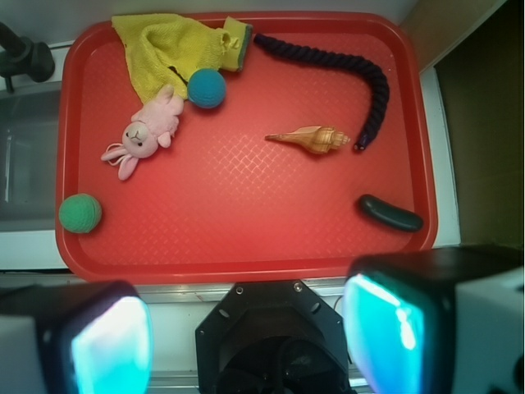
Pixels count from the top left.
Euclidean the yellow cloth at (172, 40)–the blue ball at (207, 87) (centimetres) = 6.7
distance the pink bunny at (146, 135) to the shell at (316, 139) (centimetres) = 17.1
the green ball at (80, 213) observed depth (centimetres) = 25.6
